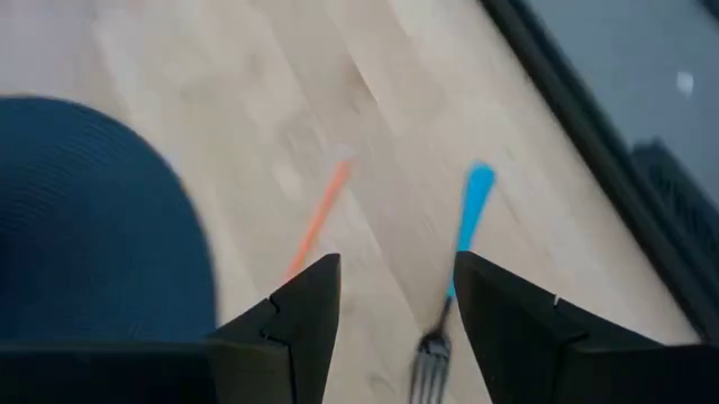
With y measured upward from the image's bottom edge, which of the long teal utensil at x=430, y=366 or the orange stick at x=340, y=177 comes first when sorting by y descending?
the orange stick
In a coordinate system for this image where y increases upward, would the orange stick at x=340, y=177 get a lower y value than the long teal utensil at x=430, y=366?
no
